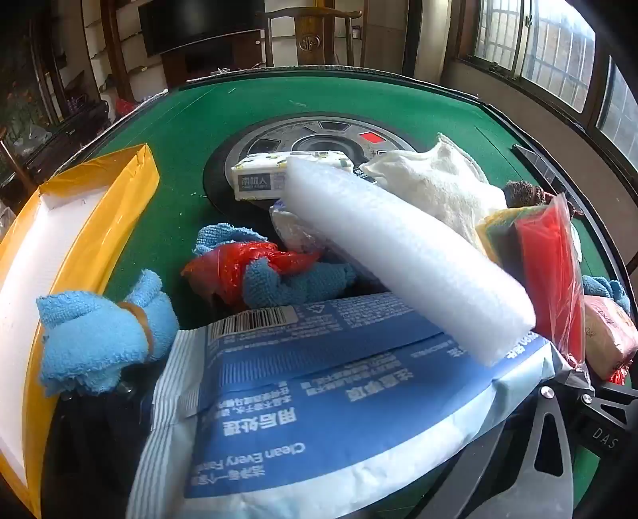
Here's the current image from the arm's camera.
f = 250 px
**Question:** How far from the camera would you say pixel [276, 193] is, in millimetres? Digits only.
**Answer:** 141

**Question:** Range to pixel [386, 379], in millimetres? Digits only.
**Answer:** 61

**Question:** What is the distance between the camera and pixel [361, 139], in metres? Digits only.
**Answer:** 0.227

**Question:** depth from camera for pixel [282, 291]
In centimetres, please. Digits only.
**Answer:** 9.2

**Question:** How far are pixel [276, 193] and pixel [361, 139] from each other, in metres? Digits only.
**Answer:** 0.142

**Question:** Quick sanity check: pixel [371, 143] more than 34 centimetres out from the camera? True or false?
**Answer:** false

